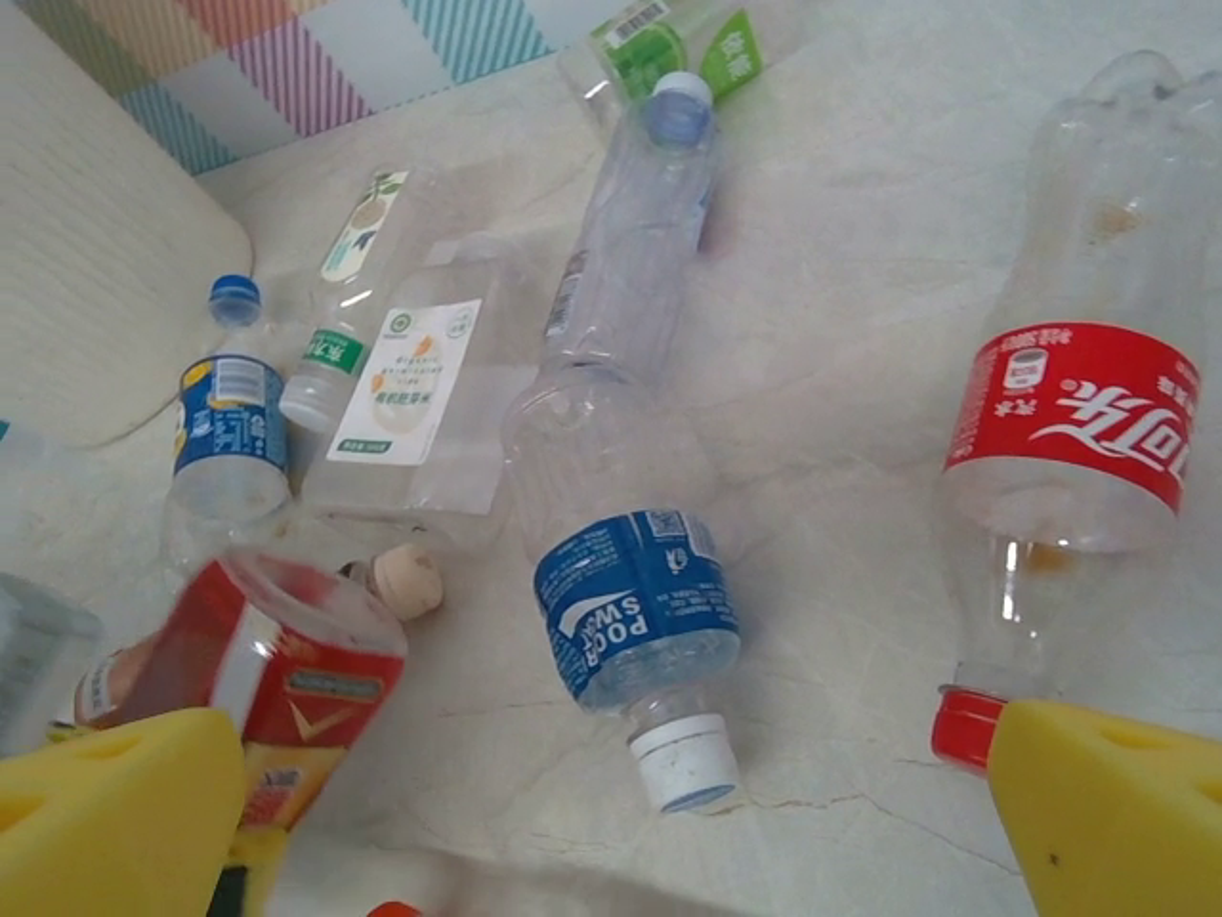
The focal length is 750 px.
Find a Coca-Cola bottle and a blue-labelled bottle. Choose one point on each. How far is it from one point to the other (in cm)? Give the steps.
Coca-Cola bottle: at (1070, 440), depth ≈ 20.1 cm
Blue-labelled bottle: at (631, 602), depth ≈ 23.6 cm
Offset in the image plane ≈ 12.7 cm
Depth offset = 23.6 - 20.1 = 3.5 cm
Straight-line distance = sqrt(offset in the image plane^2 + depth offset^2) = sqrt(12.7^2 + 3.5^2) = 13.2 cm
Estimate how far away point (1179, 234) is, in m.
0.248
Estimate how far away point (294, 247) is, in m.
0.562
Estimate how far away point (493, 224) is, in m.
0.465
